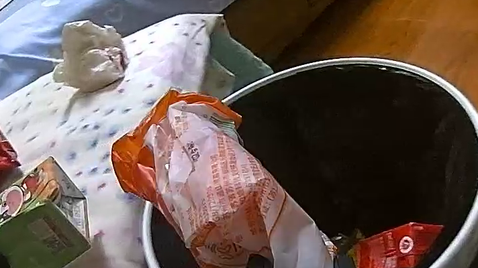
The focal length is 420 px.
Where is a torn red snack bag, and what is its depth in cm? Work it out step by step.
Position in the image: (184, 161)
Edges: (187, 246), (267, 172)
Size in pixels = sqrt((267 - 187)**2 + (246 - 172)**2) = 109 px
True size ~ 3.0 cm
Distance from the camera = focal length * true size / size in pixels = 420 * 3.0 / 109 = 11.6 cm
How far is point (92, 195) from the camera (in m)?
0.23
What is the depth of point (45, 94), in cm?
39.4
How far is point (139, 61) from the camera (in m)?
0.35
